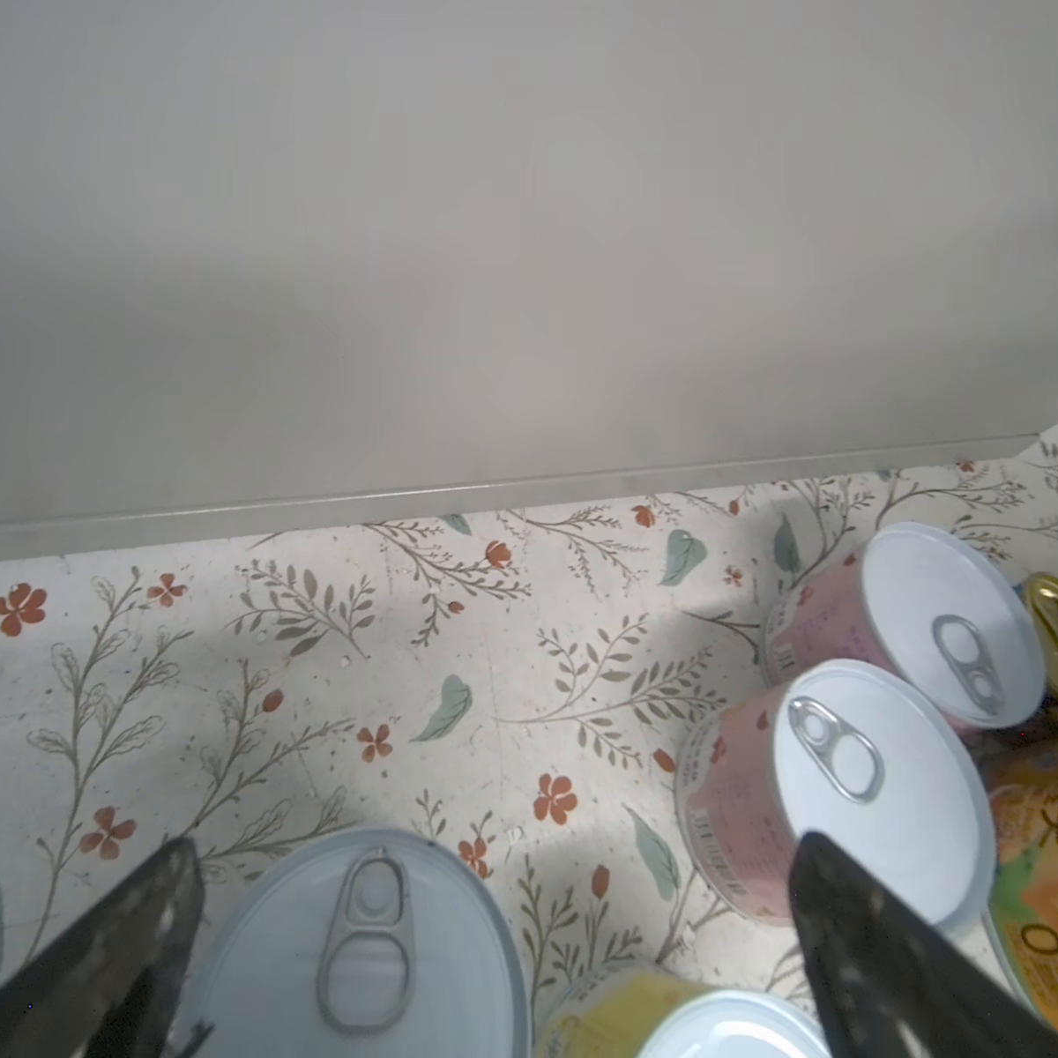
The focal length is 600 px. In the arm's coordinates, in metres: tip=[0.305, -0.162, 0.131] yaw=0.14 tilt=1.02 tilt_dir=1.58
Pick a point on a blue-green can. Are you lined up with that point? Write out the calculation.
Blue-green can: pixel (369, 935)
Where the gripper would land if lowered straight down: (433, 887)
Gap right in the picture ≈ -0.014 m
Gap up in the picture ≈ -0.009 m
Picture right, in the arm's axes = (cos(yaw), sin(yaw)) = (cos(0.14), sin(0.14)) = (0.990, 0.140)
Picture up, in the arm's axes = (-sin(yaw), cos(yaw)) = (-0.140, 0.990)
Move = gap right × picture right + gap up × picture up = -0.014 × (0.990, 0.140) + (-0.009) × (-0.140, 0.990) = (-0.013, -0.011) m
Goal = tip + move = (0.305, -0.162) + (-0.013, -0.011) = (0.292, -0.173) m
Length of the move = √((-0.013)² + (-0.011)²) = 0.017 m
Lined up (within 0.02 m)? 0.017 < 0.02, so yes
